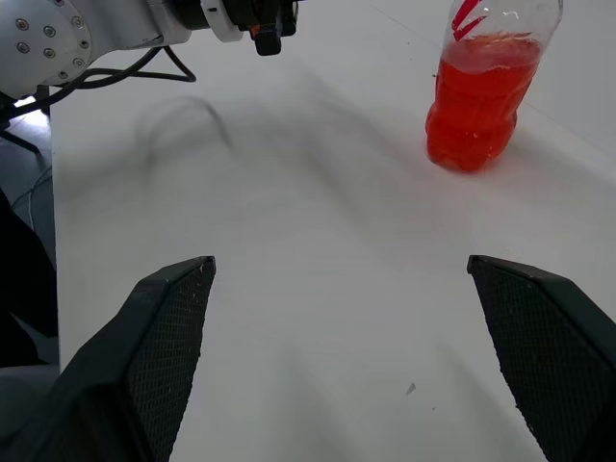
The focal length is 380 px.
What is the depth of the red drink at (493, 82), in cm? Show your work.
Physical size: about 5.4 cm
Edges: (438, 69), (527, 90)
Apparent size = sqrt((527 - 438)^2 + (90 - 69)^2) = 91 px
Distance = focal length * physical size / apparent size = 380 * 5.4 / 91 = 22.5 cm
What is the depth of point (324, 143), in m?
0.300
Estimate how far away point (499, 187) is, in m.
0.260
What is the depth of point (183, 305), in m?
0.081
